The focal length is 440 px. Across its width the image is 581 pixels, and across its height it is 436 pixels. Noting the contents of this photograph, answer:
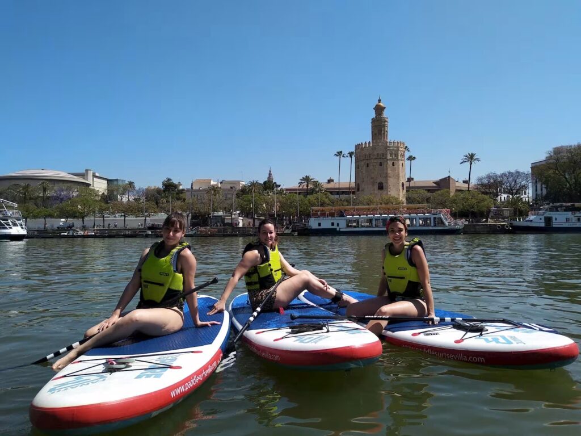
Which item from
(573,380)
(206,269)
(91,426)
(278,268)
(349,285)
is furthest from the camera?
(206,269)

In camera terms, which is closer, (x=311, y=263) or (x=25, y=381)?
(x=25, y=381)

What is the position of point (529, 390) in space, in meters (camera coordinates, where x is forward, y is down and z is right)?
(5.48, 2.14, 2.98)

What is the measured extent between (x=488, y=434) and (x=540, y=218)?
6378cm

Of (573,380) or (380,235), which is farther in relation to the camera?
(380,235)

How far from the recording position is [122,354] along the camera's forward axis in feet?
17.1

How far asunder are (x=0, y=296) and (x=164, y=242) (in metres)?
10.2

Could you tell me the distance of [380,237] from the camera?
57500 millimetres

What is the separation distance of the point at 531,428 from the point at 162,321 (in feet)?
14.6

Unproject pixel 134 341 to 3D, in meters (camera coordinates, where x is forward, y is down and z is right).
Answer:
(5.68, 1.59, -2.01)

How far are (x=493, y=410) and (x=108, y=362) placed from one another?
4356 millimetres

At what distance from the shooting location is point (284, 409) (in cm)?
511

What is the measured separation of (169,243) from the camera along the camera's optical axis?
236 inches

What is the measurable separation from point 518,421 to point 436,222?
6044cm

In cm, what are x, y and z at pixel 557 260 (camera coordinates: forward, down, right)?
(2188, 210, 1327)

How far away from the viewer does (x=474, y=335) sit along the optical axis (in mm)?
6117

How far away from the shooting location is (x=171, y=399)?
181 inches

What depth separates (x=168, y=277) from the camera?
236 inches

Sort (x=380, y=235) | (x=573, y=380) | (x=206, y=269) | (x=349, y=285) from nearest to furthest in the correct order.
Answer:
(x=573, y=380) → (x=349, y=285) → (x=206, y=269) → (x=380, y=235)

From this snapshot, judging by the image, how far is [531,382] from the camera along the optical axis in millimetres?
5688

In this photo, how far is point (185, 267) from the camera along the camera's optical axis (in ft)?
19.8

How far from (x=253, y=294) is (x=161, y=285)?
1.81 meters
